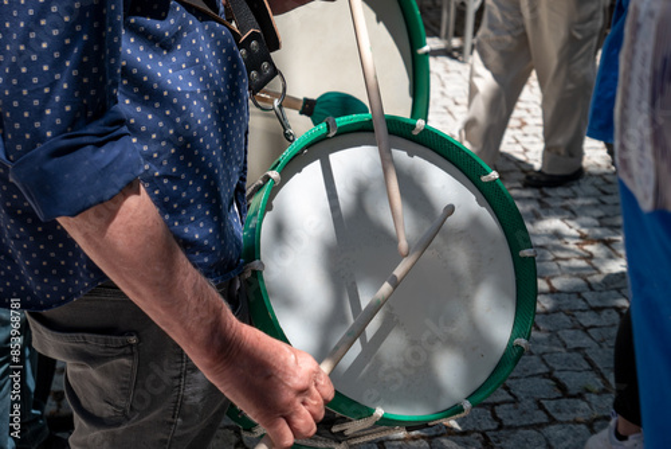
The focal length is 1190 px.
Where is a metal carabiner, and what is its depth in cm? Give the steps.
Location: (279, 109)
Endpoints: (278, 70), (289, 141)
Span in the image = √((289 − 278)² + (141 − 70)²) = 72 px
Real span ≈ 9.7 cm
Depth = focal length × real span ÷ span in the image = 1190 × 9.7 ÷ 72 = 160.3 cm
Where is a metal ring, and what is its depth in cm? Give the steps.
Location: (278, 100)
Endpoints: (259, 108), (286, 81)
Span in the image = √((286 − 259)² + (108 − 81)²) = 38 px
Real span ≈ 5.2 cm
Depth = focal length × real span ÷ span in the image = 1190 × 5.2 ÷ 38 = 162.8 cm
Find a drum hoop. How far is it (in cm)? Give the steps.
Location: (498, 209)
Endpoints: (283, 155), (528, 338)
Span in the image = √((528 − 283)² + (338 − 155)²) = 306 px
Real span ≈ 41.9 cm
Depth = focal length × real span ÷ span in the image = 1190 × 41.9 ÷ 306 = 162.9 cm
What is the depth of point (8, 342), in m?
1.72
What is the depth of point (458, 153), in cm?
164.2
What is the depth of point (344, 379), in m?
1.55
